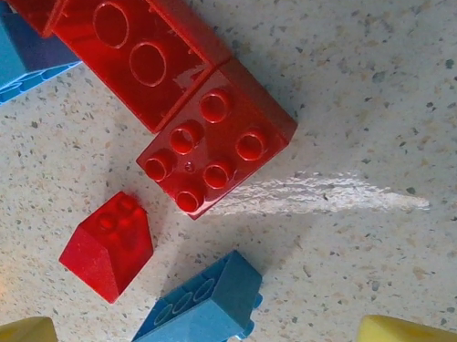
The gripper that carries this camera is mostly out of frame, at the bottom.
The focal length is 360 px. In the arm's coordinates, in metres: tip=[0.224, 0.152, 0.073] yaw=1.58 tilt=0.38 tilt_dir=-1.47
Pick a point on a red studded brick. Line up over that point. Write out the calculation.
Red studded brick: pixel (217, 152)
Spot straight below the gripper: (263, 216)
Gap right in the image ≈ -0.013 m
Gap up in the image ≈ 0.034 m
Image right, in the arm's axes = (cos(yaw), sin(yaw)) = (cos(1.58), sin(1.58)) = (-0.009, 1.000)
Image up, in the arm's axes = (-sin(yaw), cos(yaw)) = (-1.000, -0.009)
Move = gap right × image right + gap up × image up = -0.013 × (-0.009, 1.000) + 0.034 × (-1.000, -0.009) = (-0.034, -0.013) m
Goal = tip + move = (0.224, 0.152) + (-0.034, -0.013) = (0.190, 0.139) m
Length of the move = √((-0.034)² + (-0.013)²) = 0.036 m
Lined up before the move (within 0.02 m)? 0.036 ≥ 0.02, so no
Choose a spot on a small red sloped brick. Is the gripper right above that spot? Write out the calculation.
Small red sloped brick: pixel (108, 243)
Spot straight below the gripper: (263, 216)
Gap right in the image ≈ -0.057 m
Gap up in the image ≈ -0.008 m
Image right, in the arm's axes = (cos(yaw), sin(yaw)) = (cos(1.58), sin(1.58)) = (-0.009, 1.000)
Image up, in the arm's axes = (-sin(yaw), cos(yaw)) = (-1.000, -0.009)
Move = gap right × image right + gap up × image up = -0.057 × (-0.009, 1.000) + (-0.008) × (-1.000, -0.009) = (0.009, -0.057) m
Goal = tip + move = (0.224, 0.152) + (0.009, -0.057) = (0.233, 0.095) m
Length of the move = √(0.009² + (-0.057)²) = 0.058 m
Lined up (within 0.02 m)? 0.058 ≥ 0.02, so no
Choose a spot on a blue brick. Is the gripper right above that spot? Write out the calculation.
Blue brick: pixel (199, 312)
Spot straight below the gripper: (263, 216)
Gap right in the image ≈ -0.016 m
Gap up in the image ≈ -0.030 m
Image right, in the arm's axes = (cos(yaw), sin(yaw)) = (cos(1.58), sin(1.58)) = (-0.009, 1.000)
Image up, in the arm's axes = (-sin(yaw), cos(yaw)) = (-1.000, -0.009)
Move = gap right × image right + gap up × image up = -0.016 × (-0.009, 1.000) + (-0.030) × (-1.000, -0.009) = (0.030, -0.016) m
Goal = tip + move = (0.224, 0.152) + (0.030, -0.016) = (0.254, 0.136) m
Length of the move = √(0.030² + (-0.016)²) = 0.034 m
Lined up (within 0.02 m)? 0.034 ≥ 0.02, so no
